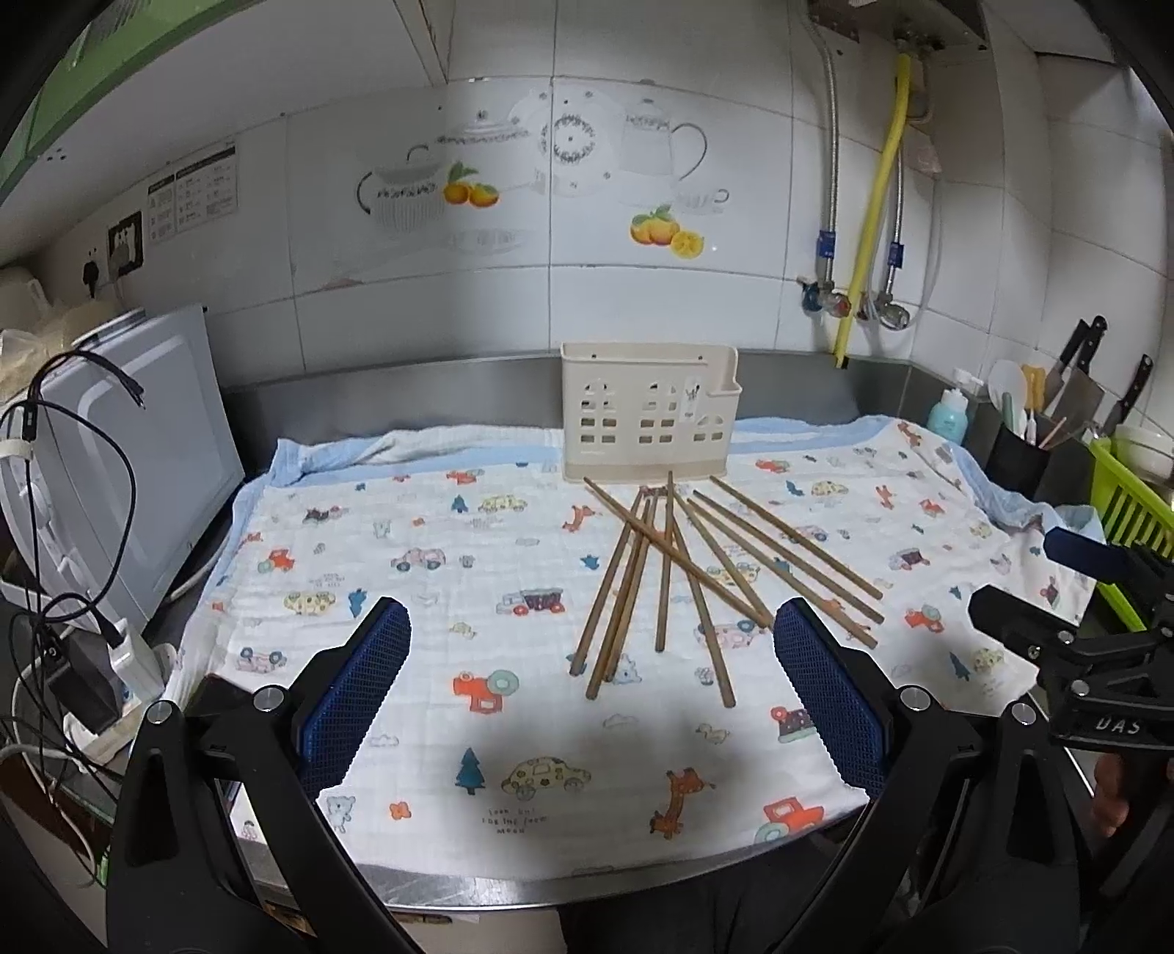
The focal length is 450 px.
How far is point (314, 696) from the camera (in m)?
0.065
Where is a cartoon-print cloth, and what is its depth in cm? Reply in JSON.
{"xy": [486, 766], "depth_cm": 22.6}
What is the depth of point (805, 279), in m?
0.568
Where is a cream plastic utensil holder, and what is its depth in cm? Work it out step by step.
Pixel: (646, 412)
Opposite edges: (563, 412), (735, 412)
Size in pixels = 735 - 563 = 172 px
Physical size ≈ 18.9 cm
Depth = focal length × physical size / size in pixels = 450 × 18.9 / 172 = 49.4 cm
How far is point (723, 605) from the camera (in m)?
0.347
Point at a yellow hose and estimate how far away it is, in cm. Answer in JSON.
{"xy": [866, 246], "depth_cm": 51.6}
